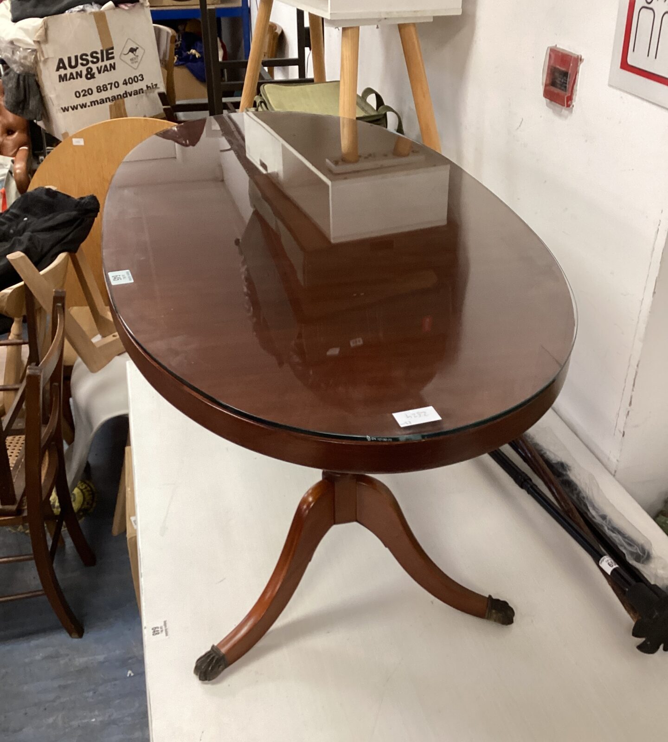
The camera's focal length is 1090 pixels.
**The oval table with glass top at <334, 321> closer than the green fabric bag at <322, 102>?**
Yep

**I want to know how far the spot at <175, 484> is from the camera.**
1.91 metres from the camera.

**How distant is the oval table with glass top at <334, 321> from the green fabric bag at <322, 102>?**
It comes to 1.31 metres.

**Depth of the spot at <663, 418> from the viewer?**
The camera is 1.88 metres from the spot at <663, 418>.

